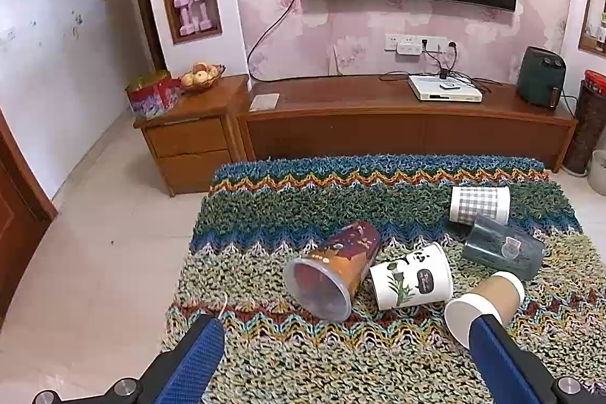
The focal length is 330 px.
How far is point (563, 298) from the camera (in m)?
0.37
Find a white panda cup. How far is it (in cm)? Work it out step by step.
Position in the image: (411, 277)
Edges: (374, 288), (450, 269)
Size in pixels = √((450 − 374)² + (288 − 269)²) = 78 px
Real size ≈ 8.5 cm
Distance = focal length × real size / size in pixels = 330 × 8.5 / 78 = 36.0 cm
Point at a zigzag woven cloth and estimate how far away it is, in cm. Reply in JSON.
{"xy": [342, 383], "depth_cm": 32.1}
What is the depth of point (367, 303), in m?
0.39
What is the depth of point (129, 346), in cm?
98.0
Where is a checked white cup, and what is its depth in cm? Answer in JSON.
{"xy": [480, 204], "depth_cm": 42.2}
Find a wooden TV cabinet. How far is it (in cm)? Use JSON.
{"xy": [406, 124], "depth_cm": 137.5}
